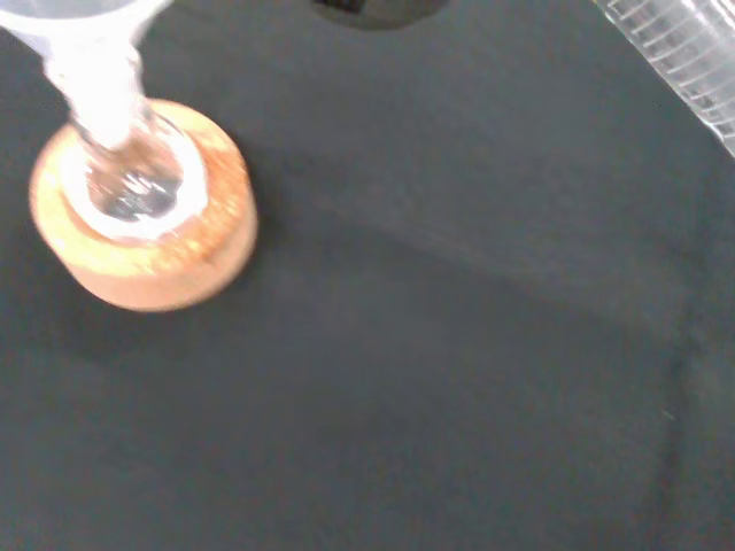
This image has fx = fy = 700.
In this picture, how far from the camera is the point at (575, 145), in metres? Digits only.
0.338
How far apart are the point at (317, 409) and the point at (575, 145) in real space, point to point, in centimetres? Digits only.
17.7
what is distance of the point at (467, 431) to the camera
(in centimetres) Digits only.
27.7
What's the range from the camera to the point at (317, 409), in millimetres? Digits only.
278
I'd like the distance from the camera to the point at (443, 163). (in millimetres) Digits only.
330
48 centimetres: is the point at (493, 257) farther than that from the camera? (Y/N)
N.
